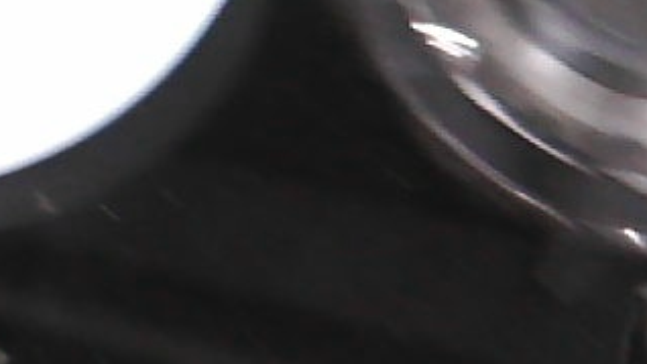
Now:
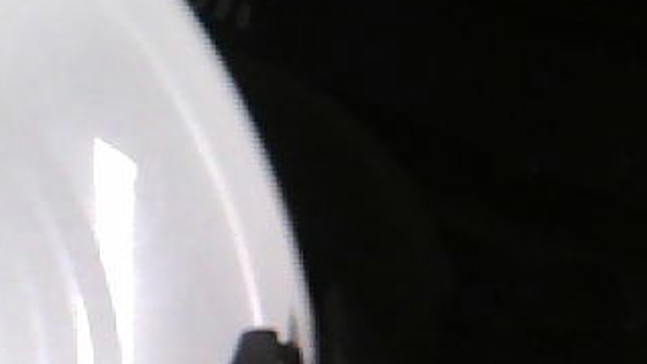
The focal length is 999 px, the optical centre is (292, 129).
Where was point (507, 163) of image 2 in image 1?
[91, 224]
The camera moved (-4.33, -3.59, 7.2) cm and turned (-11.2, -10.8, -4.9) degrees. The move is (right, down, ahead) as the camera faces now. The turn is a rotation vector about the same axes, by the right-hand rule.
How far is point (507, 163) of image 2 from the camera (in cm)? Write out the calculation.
In image 1: (91, 224)
Lens distortion: small
Without the rotation = (91, 224) rotated by (11.2, 10.8, 4.9) degrees = (283, 19)
Disparity in x = 283 - 507 = -224 px
Pixels from centre = 283 - 292 = -9 px
Depth = (focal length * move right - pixels from centre * move ahead) / disparity = (999 * (-4.33) - (-9) * 7.2) / (-224) = (-4325.67 - (-64.8)) / (-224) = -4260.87 / (-224) = 19.0 cm
